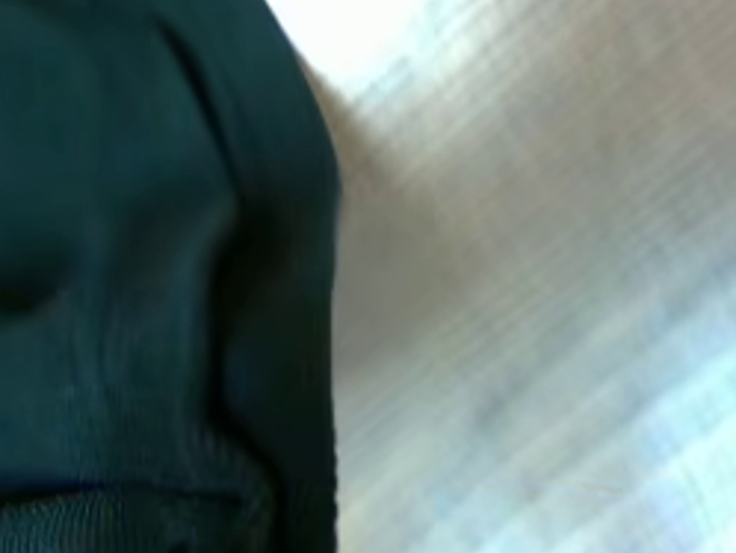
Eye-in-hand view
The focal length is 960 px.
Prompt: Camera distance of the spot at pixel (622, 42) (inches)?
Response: The range from the camera to the spot at pixel (622, 42) is 7.6 inches.

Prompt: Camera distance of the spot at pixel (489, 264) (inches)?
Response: The range from the camera to the spot at pixel (489, 264) is 8.2 inches.

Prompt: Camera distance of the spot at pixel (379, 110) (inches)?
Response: The range from the camera to the spot at pixel (379, 110) is 7.9 inches.

